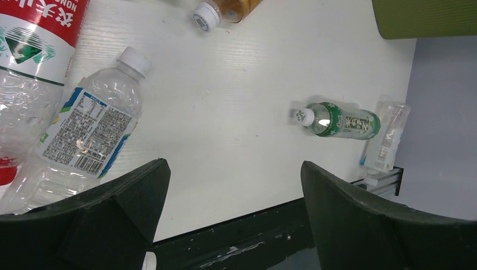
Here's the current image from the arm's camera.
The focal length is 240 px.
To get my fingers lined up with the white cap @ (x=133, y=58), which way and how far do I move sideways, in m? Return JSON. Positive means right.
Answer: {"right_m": -0.107}
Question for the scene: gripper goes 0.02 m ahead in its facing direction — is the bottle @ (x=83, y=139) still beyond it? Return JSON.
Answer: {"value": true}
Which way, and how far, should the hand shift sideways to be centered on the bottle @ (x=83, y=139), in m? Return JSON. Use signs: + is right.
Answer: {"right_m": -0.140}
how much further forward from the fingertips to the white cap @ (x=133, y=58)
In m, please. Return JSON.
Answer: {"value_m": 0.135}
